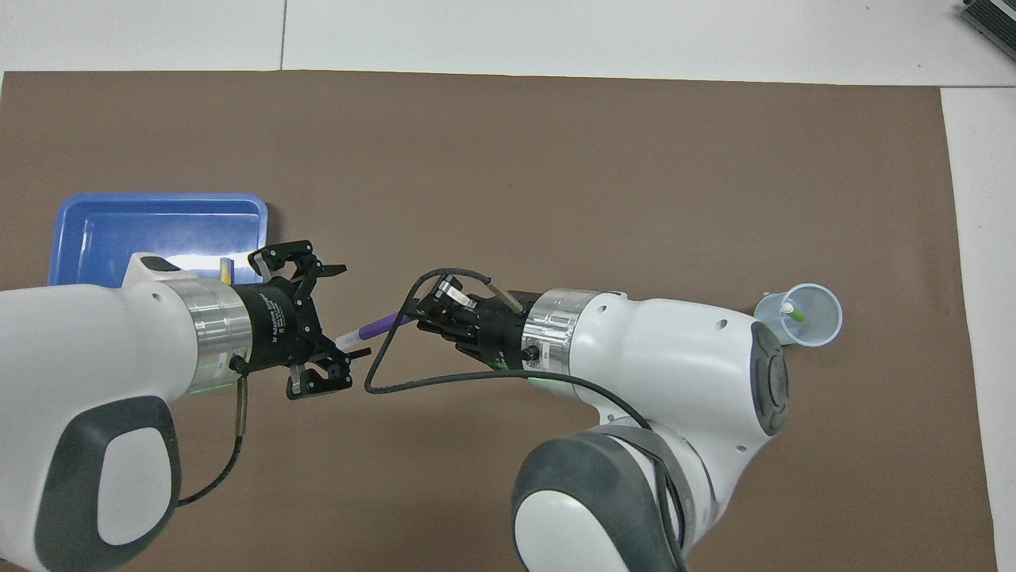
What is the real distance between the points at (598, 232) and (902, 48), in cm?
62.7
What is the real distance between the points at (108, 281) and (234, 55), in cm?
43.0
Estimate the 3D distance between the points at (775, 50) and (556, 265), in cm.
54.3
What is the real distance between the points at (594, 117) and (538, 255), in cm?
25.9
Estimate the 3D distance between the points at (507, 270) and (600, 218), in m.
0.177
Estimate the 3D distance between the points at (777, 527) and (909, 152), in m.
0.660
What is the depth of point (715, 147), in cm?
92.5
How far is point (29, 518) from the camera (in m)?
0.302
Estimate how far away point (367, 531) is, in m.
0.823
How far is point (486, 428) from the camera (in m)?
0.850
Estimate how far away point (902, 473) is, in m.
0.847
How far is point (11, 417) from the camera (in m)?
0.289
